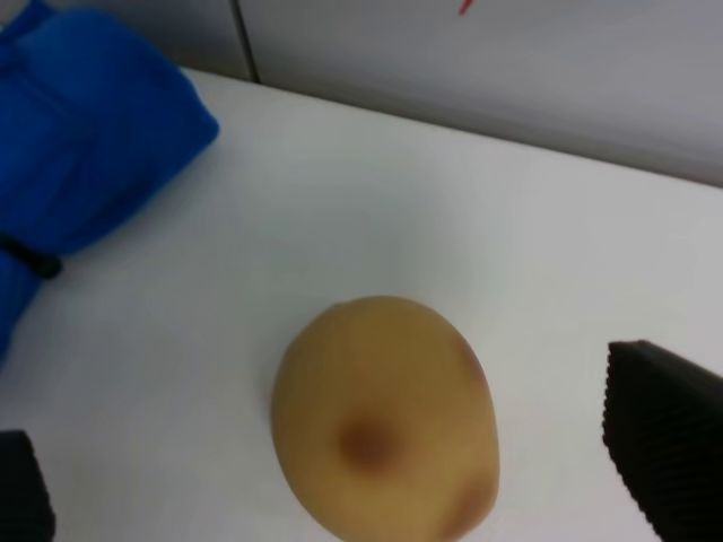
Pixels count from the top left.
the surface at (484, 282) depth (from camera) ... 29.6 centimetres
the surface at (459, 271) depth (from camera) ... 29.7 centimetres
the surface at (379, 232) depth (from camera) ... 30.1 centimetres
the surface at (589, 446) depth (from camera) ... 27.4 centimetres
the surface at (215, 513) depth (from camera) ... 26.4 centimetres
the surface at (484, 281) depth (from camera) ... 29.6 centimetres
